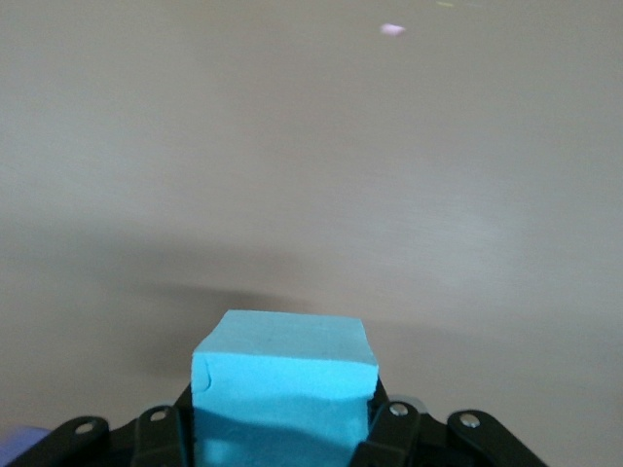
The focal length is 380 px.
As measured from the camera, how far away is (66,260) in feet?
0.916

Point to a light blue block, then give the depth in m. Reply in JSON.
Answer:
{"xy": [282, 384], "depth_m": 0.121}

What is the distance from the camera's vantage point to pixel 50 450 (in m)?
0.095

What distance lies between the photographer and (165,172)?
283 millimetres

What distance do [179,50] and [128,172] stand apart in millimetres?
102

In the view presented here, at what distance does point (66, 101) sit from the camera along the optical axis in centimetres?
28.3

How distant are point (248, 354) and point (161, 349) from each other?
187mm

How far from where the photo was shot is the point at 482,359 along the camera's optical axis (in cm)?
28.3

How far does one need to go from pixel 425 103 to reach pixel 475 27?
0.237ft

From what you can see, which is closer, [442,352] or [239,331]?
[239,331]

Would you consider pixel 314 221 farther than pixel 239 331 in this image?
Yes

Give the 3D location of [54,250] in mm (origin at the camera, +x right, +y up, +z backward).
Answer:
(-194, -12, -279)

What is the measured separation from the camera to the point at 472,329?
28.3 centimetres

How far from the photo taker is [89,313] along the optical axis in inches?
10.94

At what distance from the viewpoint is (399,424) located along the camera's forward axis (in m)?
0.106

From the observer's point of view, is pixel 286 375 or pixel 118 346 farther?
pixel 118 346

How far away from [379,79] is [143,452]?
27.8 cm

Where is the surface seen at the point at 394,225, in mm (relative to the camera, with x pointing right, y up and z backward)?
(61, 7, -285)
